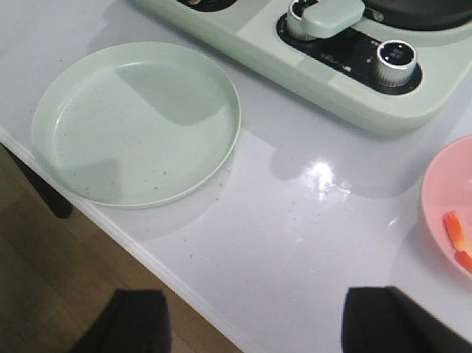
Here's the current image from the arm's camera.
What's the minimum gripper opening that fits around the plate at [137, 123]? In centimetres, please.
Edge to edge, the plate at [137, 123] spans 18.5 centimetres.

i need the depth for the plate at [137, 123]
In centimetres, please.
The z-distance from the camera to the plate at [137, 123] is 41.5 centimetres.

